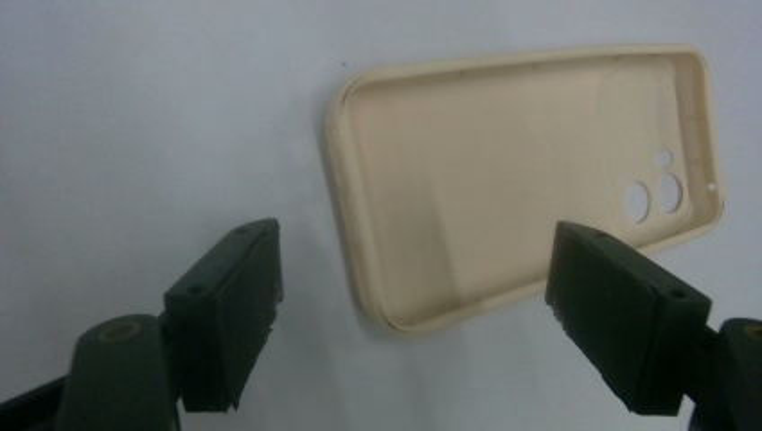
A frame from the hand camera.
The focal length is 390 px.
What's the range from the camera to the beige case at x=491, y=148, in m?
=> about 0.141 m
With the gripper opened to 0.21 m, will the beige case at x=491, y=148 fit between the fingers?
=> yes
